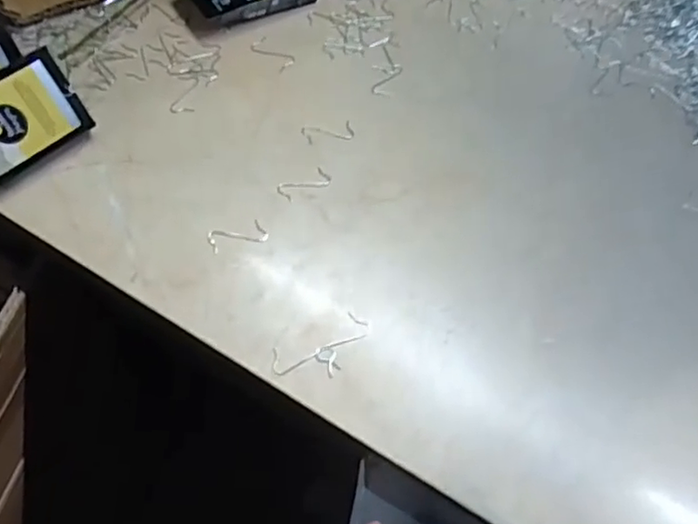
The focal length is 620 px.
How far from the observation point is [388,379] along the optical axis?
0.34 meters

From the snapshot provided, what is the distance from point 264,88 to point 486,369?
0.25 meters

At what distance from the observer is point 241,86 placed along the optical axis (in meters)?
0.44

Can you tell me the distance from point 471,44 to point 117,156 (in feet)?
0.93

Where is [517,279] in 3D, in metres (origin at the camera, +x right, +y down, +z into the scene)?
(0.104, 0.011, 0.392)

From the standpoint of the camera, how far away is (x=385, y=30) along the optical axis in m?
0.49

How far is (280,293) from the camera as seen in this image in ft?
1.18

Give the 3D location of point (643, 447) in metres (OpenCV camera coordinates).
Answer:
(0.160, 0.102, 0.352)

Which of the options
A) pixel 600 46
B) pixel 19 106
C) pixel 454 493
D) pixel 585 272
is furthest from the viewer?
pixel 600 46

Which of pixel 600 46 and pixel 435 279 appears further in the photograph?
pixel 600 46

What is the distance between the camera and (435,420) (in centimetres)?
33.7

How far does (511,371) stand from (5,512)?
403mm

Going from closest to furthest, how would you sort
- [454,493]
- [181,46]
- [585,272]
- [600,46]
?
[454,493], [585,272], [181,46], [600,46]

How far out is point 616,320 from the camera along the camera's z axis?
39.0 cm

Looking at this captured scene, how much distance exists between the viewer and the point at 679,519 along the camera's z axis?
33.0 cm

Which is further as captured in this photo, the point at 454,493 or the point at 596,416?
the point at 596,416

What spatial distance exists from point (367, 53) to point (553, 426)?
29.4 cm

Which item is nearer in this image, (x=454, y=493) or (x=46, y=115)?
(x=454, y=493)

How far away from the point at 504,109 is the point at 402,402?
0.24 metres

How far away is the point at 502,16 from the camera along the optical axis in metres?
0.51

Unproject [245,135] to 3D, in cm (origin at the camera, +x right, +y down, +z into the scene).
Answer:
(-7.1, -8.7, 41.5)

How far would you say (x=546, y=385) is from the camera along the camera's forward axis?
1.174 feet
